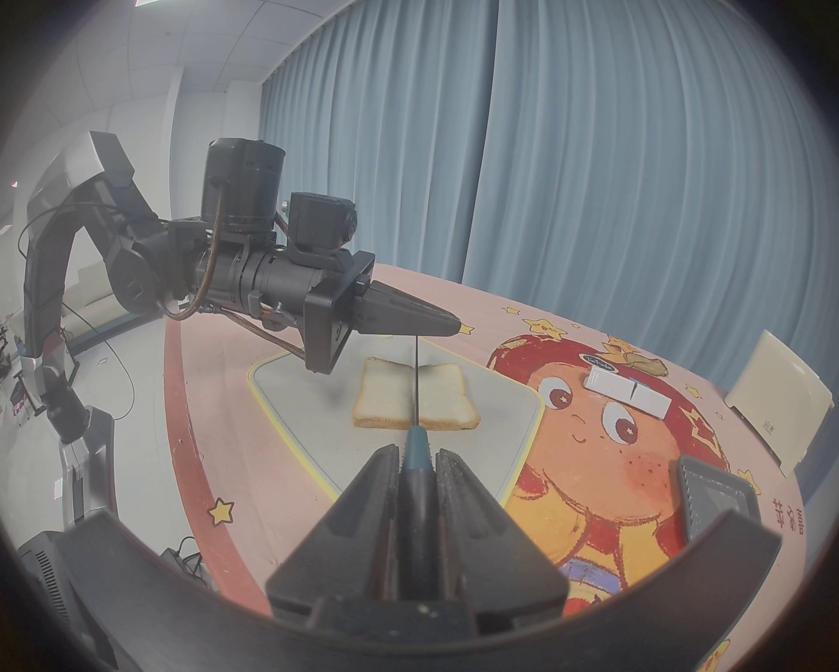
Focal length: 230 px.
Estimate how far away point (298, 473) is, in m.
0.128
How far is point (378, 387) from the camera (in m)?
0.185
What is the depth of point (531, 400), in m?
0.211
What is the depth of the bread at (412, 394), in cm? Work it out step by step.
Physical size ≈ 9.2 cm
Edges: (359, 391), (471, 399)
Size in the image = √((471 − 359)² + (399 − 391)²) = 112 px
Depth = focal length × physical size / size in the image = 230 × 9.2 / 112 = 18.9 cm
